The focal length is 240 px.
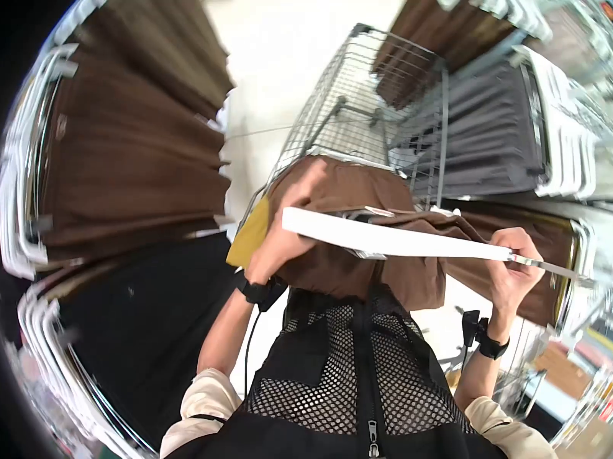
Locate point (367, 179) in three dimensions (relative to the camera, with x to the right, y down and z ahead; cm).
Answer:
(18.5, -15.7, 70.2)

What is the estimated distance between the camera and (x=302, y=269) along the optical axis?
0.466 m

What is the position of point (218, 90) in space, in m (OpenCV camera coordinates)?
(-0.409, -0.599, 0.853)

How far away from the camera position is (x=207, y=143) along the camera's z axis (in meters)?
0.831

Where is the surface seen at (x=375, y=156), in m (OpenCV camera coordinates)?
(0.277, -0.305, 0.908)

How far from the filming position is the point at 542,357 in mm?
866

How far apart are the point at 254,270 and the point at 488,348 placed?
1.277ft

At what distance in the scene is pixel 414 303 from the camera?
490mm

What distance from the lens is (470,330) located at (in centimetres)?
29.4

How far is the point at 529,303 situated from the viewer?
456 mm

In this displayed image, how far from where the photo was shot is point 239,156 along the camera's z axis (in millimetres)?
1374

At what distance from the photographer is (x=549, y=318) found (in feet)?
1.183

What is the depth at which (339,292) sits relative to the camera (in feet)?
1.539
